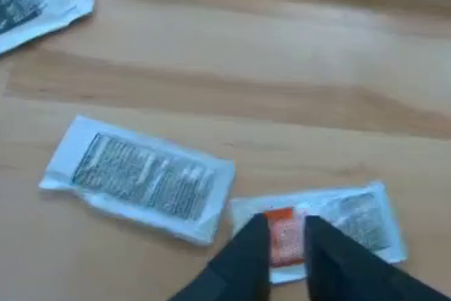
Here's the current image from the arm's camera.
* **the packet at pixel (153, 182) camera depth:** 14.4 cm.
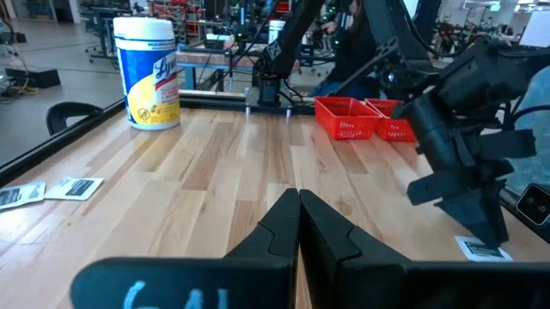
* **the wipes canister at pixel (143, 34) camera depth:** 50.1 cm.
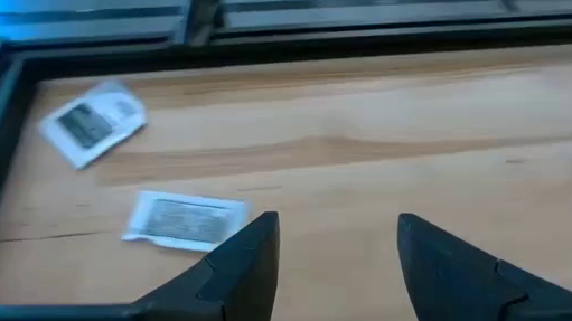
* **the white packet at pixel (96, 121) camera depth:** 23.4 cm.
